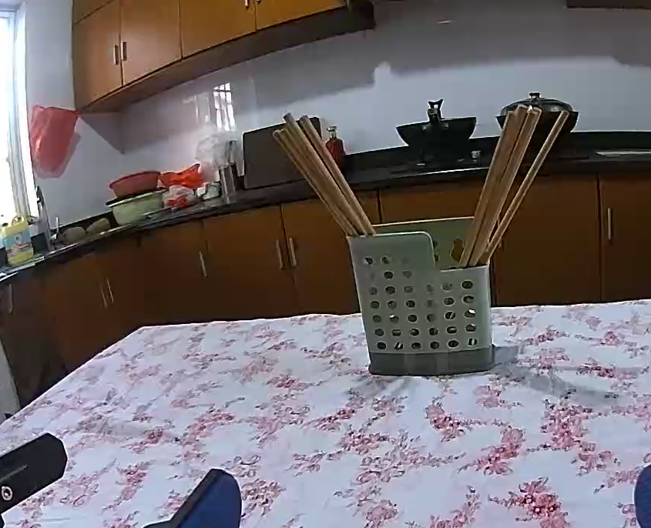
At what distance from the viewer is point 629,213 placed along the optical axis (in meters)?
1.36

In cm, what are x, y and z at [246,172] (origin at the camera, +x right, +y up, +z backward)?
(-41.7, 46.9, -240.1)

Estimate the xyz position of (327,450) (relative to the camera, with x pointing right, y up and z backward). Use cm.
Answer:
(-0.2, -14.8, -36.3)

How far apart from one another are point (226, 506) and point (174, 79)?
265.0 cm

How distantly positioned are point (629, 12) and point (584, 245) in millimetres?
1218

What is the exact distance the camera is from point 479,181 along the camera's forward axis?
1.53 meters

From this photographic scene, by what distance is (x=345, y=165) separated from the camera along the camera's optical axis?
7.360ft

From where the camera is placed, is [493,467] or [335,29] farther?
[335,29]

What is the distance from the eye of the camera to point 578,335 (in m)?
0.47

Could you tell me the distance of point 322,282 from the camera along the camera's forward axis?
5.987 feet

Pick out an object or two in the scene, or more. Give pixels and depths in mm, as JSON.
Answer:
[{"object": "wok", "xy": [437, 131], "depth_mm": 1692}, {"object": "pink floral cloth", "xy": [518, 450], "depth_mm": 305}, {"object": "pale green perforated utensil holder", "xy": [429, 312], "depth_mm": 440}]

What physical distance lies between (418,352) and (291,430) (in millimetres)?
147

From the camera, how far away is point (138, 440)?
434mm

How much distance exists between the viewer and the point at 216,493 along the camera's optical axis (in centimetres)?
10.3

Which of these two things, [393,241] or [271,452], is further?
[393,241]

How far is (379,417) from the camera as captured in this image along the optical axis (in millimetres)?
396

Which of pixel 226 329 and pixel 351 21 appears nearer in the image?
pixel 226 329

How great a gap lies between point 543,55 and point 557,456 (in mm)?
2039
